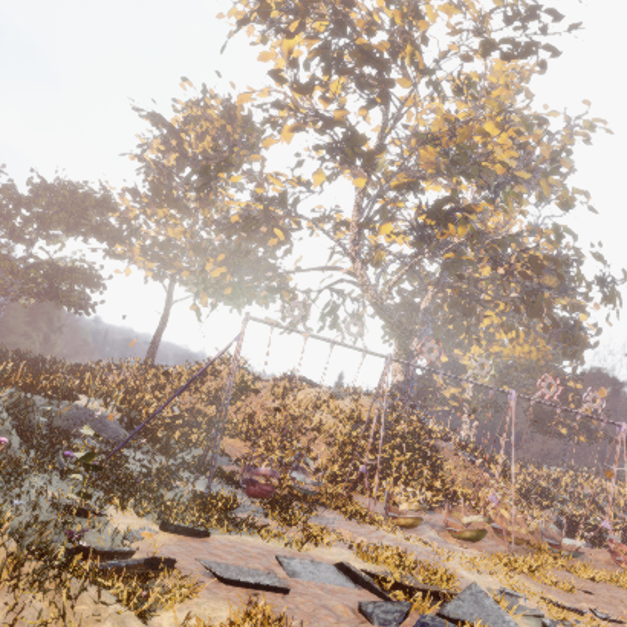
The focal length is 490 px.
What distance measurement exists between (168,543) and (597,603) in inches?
508

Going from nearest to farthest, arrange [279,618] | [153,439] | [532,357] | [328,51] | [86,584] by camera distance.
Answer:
[86,584] → [279,618] → [153,439] → [328,51] → [532,357]

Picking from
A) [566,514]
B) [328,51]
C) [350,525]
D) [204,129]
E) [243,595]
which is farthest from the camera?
[204,129]

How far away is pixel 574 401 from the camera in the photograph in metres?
58.7

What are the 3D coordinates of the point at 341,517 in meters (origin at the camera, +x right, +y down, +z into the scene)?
(0.95, 7.43, 17.69)

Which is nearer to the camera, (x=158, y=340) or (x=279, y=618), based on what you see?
(x=279, y=618)

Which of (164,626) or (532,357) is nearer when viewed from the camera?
(164,626)

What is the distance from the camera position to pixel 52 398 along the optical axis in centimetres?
1995

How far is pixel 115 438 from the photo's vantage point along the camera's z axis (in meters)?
19.3

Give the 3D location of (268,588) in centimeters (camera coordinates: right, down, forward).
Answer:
(-88, 515, 897)

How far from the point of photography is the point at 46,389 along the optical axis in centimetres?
1988

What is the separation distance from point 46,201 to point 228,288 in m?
24.8

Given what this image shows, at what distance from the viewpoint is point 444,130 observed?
28.0m

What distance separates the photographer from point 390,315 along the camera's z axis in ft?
107

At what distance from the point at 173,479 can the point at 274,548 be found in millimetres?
4473

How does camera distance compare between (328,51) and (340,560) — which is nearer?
(340,560)

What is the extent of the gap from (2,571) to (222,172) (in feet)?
72.5

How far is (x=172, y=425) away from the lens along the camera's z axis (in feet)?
83.0

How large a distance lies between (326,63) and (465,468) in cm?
2290

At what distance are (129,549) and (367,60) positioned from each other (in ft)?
77.0

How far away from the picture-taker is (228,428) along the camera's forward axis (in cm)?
2787

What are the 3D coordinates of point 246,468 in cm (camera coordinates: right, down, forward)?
(-254, 579, 1787)

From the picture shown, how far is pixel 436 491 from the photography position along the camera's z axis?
2612cm
